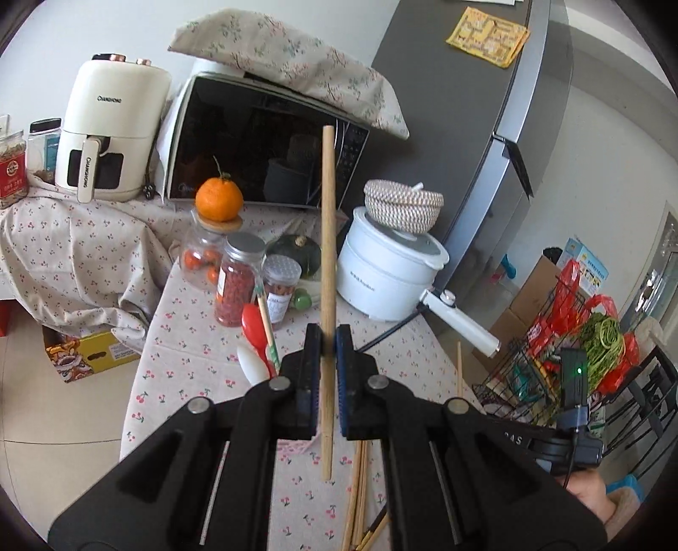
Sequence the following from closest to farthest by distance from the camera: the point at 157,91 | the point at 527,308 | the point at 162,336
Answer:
1. the point at 162,336
2. the point at 157,91
3. the point at 527,308

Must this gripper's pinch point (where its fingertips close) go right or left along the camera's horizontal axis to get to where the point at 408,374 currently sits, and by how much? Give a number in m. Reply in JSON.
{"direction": "right", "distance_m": 0.154}

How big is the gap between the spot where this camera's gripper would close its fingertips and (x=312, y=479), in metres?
0.243

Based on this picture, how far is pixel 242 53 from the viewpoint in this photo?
1.006 feet

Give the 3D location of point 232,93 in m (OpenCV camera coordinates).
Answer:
(-0.172, -0.312, 0.373)

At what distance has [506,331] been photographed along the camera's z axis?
980 millimetres

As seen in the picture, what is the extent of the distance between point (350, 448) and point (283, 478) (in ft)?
0.337

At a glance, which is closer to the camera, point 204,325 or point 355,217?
point 204,325

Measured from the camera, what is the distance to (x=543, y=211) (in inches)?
74.68

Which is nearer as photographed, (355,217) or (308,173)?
(355,217)

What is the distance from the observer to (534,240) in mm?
2000

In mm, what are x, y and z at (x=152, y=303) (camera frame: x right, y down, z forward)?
(-402, 85, 500)

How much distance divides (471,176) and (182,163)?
2.220ft

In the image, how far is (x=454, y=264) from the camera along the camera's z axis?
651 mm

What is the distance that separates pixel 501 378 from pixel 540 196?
2399 millimetres

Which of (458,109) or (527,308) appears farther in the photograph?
(527,308)

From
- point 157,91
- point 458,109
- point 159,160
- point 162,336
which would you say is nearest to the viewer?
point 162,336

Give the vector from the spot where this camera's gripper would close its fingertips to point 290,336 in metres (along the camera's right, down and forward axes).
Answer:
(-0.064, 0.085, 0.302)

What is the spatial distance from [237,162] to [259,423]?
0.509 metres

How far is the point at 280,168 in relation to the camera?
539 millimetres

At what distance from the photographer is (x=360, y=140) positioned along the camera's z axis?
1.992 feet

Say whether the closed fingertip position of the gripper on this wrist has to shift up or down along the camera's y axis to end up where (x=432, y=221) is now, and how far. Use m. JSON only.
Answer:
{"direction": "up", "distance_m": 0.129}

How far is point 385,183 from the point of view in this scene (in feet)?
1.758

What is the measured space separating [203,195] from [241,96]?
203 mm

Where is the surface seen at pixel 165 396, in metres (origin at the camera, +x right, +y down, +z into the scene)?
(-0.204, 0.164, 0.251)

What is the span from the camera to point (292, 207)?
0.682 meters

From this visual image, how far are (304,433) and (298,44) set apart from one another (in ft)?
1.819
